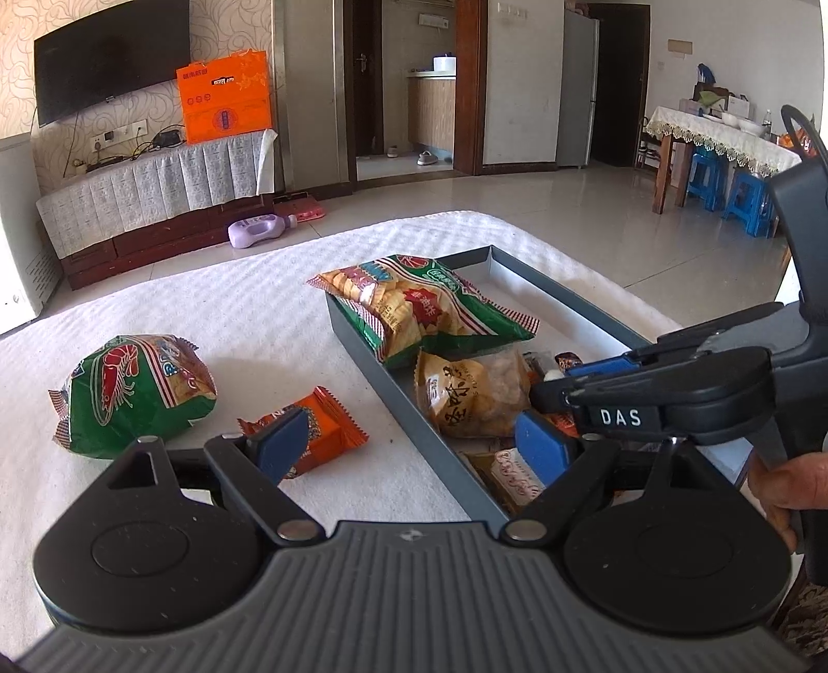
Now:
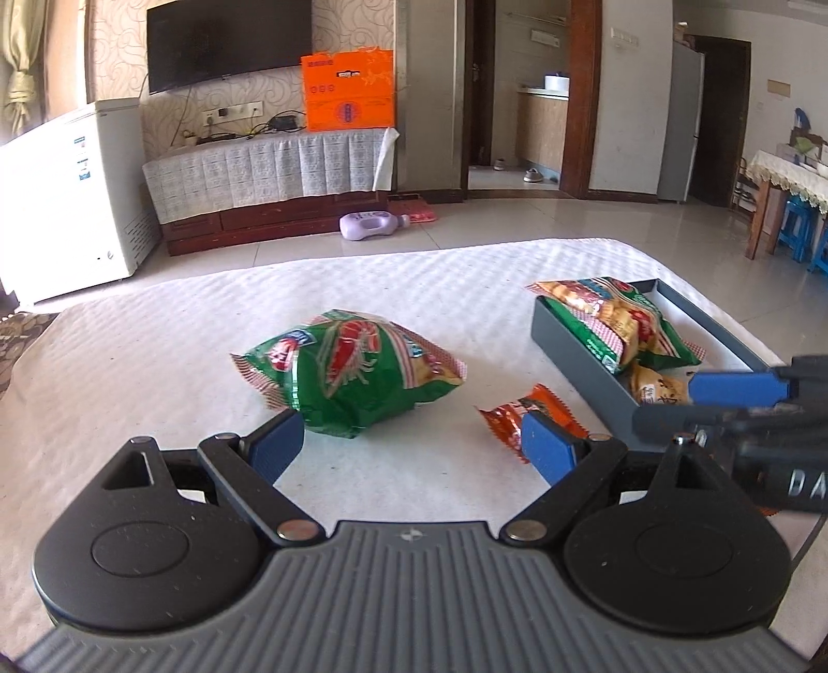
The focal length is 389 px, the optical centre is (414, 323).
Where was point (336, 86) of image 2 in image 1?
[212, 95]
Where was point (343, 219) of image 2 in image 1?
[230, 228]
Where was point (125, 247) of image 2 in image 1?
[29, 288]
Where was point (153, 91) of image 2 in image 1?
[43, 123]
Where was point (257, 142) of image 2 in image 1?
[140, 162]
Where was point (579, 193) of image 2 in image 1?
[473, 170]
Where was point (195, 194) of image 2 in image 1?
[87, 224]
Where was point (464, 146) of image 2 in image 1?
[349, 138]
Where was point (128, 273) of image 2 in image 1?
[35, 314]
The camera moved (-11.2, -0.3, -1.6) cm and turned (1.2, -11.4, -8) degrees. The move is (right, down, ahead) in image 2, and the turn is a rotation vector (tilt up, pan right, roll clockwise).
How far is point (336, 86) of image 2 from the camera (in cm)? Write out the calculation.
In image 1: (212, 95)
Lens distortion: too large to triangulate
Estimated depth ≈ 149.4 cm
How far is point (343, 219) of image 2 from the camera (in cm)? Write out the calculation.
In image 1: (230, 228)
Lens distortion: too large to triangulate
Estimated depth ≈ 179.9 cm
